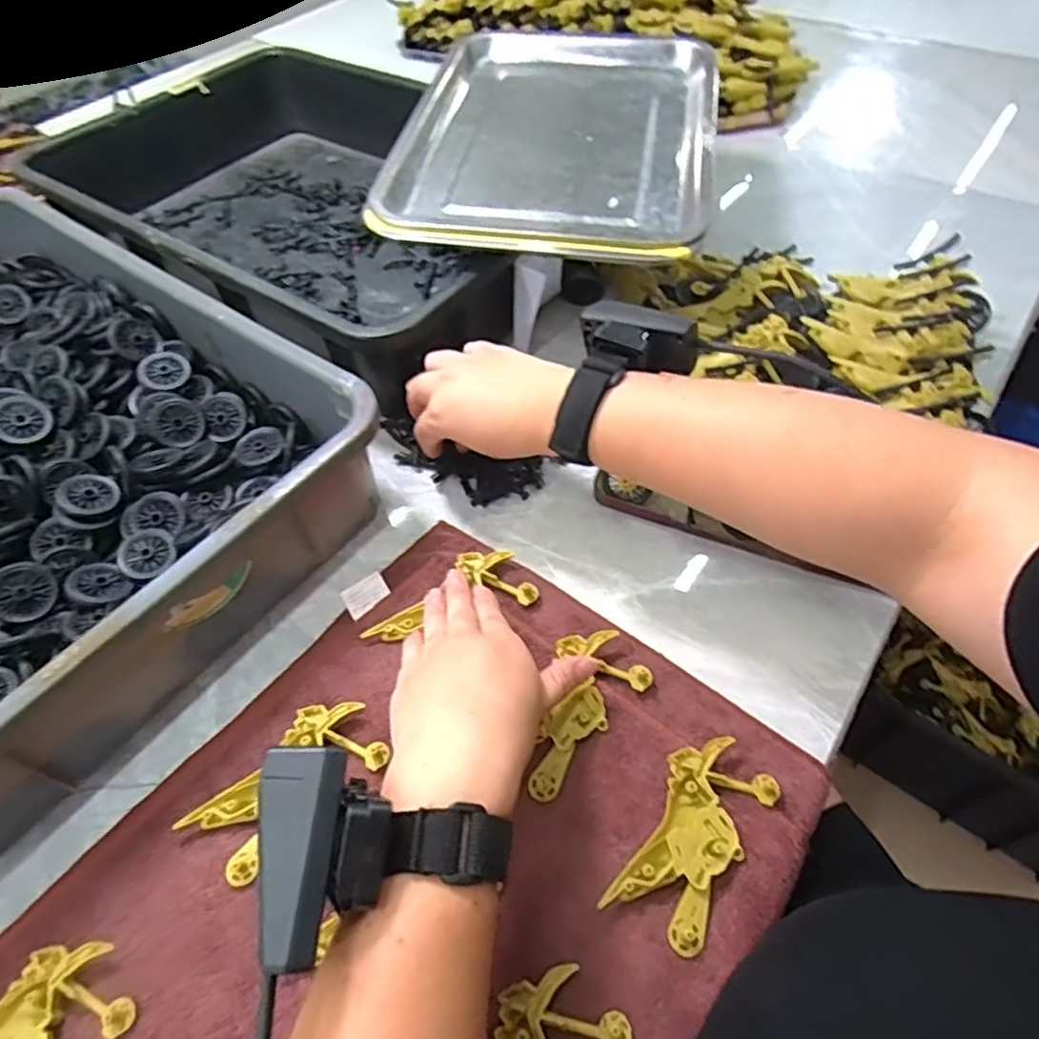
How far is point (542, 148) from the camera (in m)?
0.560
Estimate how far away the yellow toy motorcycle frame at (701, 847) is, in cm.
33.4
